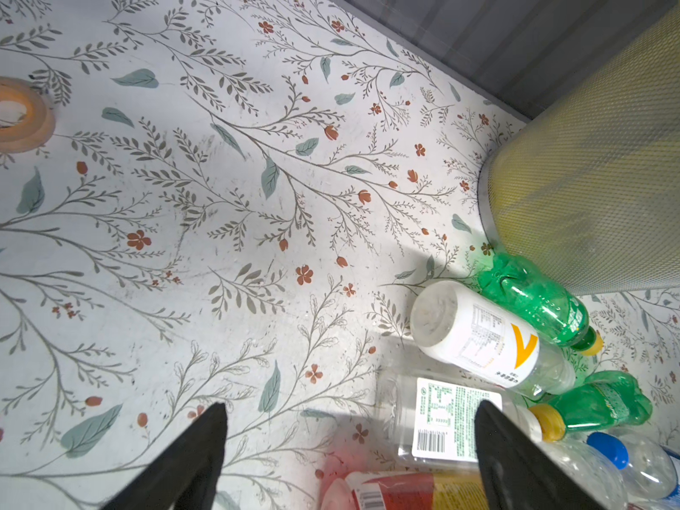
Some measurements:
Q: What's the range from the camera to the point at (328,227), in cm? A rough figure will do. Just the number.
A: 28
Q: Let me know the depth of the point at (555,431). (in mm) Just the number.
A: 262
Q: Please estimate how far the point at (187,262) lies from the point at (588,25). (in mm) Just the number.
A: 550
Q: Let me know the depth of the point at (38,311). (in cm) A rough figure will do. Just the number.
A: 19
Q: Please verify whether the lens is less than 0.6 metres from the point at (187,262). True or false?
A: true
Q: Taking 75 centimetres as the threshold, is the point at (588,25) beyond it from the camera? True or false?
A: false
